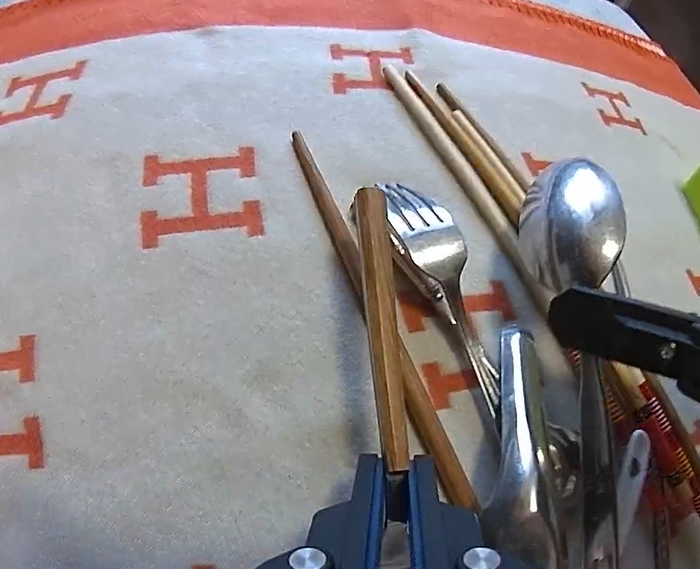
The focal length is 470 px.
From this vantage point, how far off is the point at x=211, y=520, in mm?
Roughly 114 millimetres
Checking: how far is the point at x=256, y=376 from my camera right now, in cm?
Roughly 13.6 centimetres
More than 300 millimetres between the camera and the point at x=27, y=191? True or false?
False
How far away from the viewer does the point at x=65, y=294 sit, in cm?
Roughly 13.5 centimetres
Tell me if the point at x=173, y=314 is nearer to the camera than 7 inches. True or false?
True
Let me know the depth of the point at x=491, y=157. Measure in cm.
Roughly 19.4 centimetres
